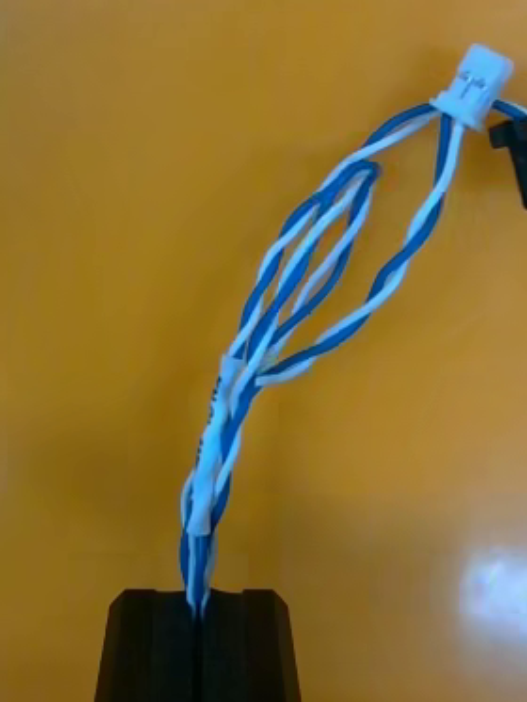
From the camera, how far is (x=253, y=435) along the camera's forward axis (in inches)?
4.64

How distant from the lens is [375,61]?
0.308 feet

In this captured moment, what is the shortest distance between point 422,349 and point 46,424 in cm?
6.0

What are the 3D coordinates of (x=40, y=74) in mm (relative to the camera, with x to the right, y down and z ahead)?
(-31, -38, 96)

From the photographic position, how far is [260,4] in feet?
0.300

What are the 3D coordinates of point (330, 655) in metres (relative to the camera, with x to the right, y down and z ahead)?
(0.011, 0.051, 0.134)

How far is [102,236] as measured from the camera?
4.15 inches

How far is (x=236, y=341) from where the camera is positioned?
10.8 cm

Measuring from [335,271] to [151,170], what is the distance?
30mm

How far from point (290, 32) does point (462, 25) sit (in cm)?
2.2

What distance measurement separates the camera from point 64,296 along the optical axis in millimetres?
110

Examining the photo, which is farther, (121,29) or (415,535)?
(415,535)

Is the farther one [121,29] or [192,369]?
[192,369]

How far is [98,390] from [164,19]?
5.6 cm

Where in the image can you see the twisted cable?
[313,271]

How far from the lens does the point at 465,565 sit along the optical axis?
126 millimetres

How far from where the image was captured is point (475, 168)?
9.9 centimetres

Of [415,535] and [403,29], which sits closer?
[403,29]
